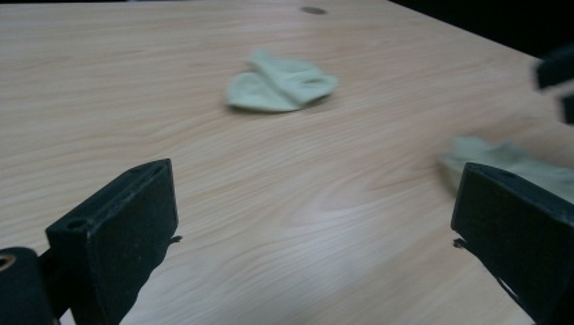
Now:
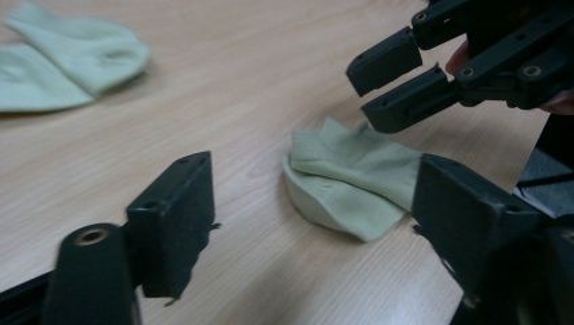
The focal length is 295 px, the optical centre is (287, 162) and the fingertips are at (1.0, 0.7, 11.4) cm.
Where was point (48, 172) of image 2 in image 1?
[279, 146]
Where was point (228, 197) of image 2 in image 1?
[400, 178]
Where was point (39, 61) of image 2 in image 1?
[265, 83]
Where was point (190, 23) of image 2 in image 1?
[350, 67]
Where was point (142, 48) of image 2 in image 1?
[333, 77]
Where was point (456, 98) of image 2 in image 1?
out of view
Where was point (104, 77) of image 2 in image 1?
[308, 94]
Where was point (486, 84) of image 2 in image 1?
out of view
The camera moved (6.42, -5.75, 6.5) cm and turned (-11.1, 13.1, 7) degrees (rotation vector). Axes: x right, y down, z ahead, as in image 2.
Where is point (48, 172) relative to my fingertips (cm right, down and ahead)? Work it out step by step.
In image 1: (279, 146)
Lens distortion: small
Corrected for the turn = (279, 146) rotated by (11.1, -13.1, -7) degrees = (203, 91)
Shift in x = 203 - 48 = 155 px
Pixels from centre = 203 - 287 = -84 px
Depth = (focal length × move right - pixels from centre × move ahead) / shift = (295 × 6.42 - (-84) × 6.5) / 155 = (1893.9 - (-546)) / 155 = 2439.9 / 155 = 15.7 cm
Right of the camera ≈ -12.9 cm
Down from the camera ≈ 0.5 cm
From the fingertips = (right, down, depth) - fingertips = (-12.9, 0.5, 15.7) - (1.0, 0.7, 11.4) = (-13.9, -0.2, 4.3) cm
Is that point where the fingertips would close? no
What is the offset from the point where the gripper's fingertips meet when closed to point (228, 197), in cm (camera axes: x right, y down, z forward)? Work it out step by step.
In image 1: (400, 178)
Lens distortion: small
Corrected for the turn = (400, 178) rotated by (11.1, -13.1, -7) degrees = (326, 112)
Shift in x = 326 - 228 = 98 px
Pixels from centre = 326 - 287 = 39 px
Depth = (focal length × move right - pixels from centre × move ahead) / shift = (295 × 6.42 - 39 × 6.5) / 98 = (1893.9 - 253.5) / 98 = 1640.4 / 98 = 16.7 cm
Right of the camera = (x - centre x) × depth / focal length = (228 - 287) × 16.7 / 295 = -3.3 cm
Down from the camera = (y - centre y) × depth / focal length = (197 - 162) × 16.7 / 295 = 2.0 cm
From the fingertips = (right, down, depth) - fingertips = (-3.3, 2.0, 16.7) - (1.0, 0.7, 11.4) = (-4.3, 1.3, 5.3) cm
Is that point where the fingertips would close? no
